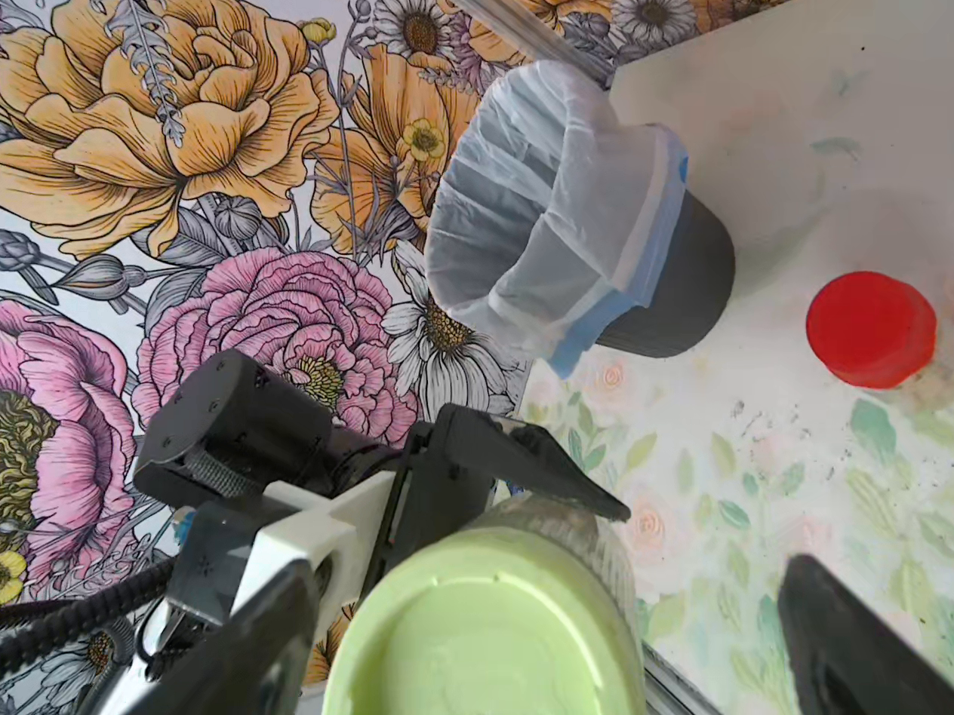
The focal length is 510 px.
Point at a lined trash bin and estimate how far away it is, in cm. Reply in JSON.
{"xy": [565, 222], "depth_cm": 37.5}
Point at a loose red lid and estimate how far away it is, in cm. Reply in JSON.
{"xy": [871, 329], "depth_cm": 32.2}
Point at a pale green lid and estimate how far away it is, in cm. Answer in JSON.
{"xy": [486, 631], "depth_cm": 13.5}
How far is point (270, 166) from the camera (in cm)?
63.7
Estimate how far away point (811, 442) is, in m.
0.453
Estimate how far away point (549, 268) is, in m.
0.396
